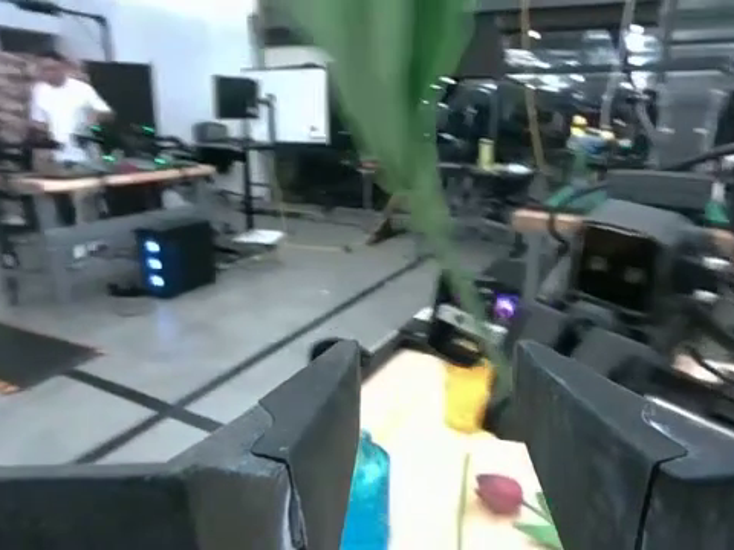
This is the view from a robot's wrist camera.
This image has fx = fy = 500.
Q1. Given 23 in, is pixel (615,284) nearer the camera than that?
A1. yes

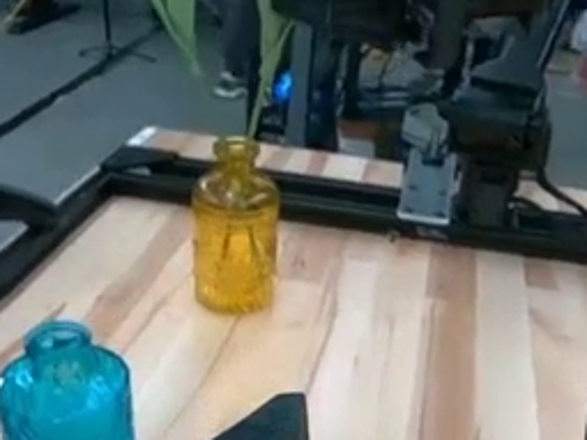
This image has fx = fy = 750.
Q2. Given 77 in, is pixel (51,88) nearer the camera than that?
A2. no

